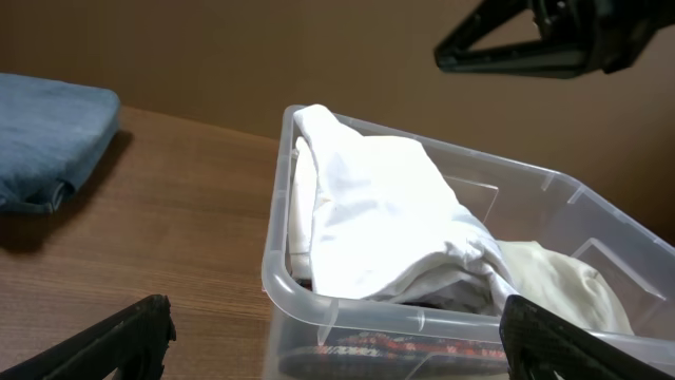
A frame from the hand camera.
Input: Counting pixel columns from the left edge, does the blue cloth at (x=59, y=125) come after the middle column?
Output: no
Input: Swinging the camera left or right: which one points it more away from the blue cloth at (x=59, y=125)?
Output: right
